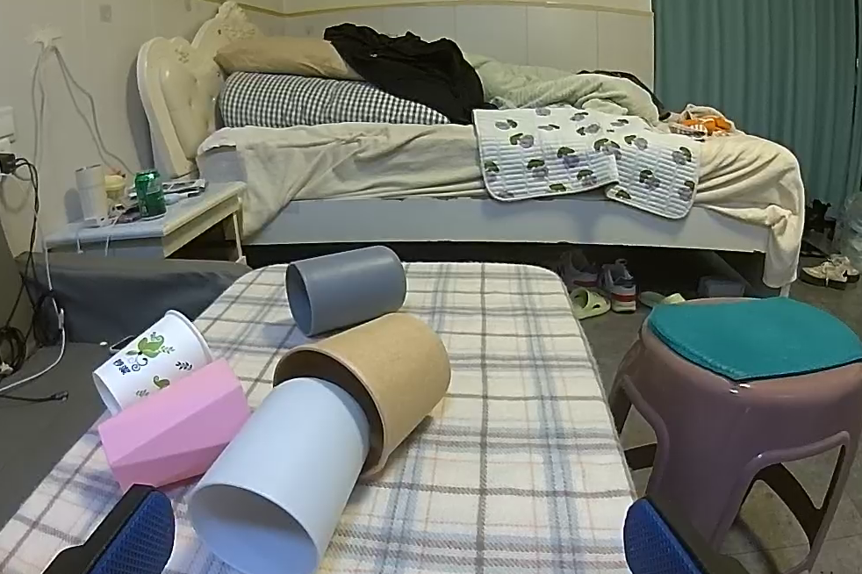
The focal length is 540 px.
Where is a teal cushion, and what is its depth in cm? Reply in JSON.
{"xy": [770, 337], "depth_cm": 54.5}
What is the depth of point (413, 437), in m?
0.363
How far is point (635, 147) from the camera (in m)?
1.402
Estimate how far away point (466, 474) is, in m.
0.326
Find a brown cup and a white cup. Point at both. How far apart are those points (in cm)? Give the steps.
Brown cup: pixel (390, 361), depth ~ 31.7 cm
White cup: pixel (258, 512), depth ~ 27.4 cm
Gap across the image ~ 10.6 cm
Depth gap = 31.7 - 27.4 = 4.3 cm
Straight-line distance = sqrt(gap across the image**2 + depth gap**2) = sqrt(10.6**2 + 4.3**2) = 11.4 cm
